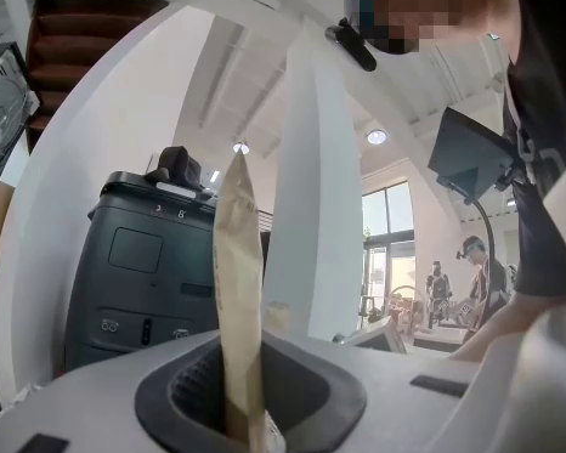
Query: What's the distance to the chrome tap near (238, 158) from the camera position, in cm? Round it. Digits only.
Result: not in this picture
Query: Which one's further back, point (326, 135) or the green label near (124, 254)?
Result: no green label in this image
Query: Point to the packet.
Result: (237, 298)
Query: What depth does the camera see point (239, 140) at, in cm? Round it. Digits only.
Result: 599
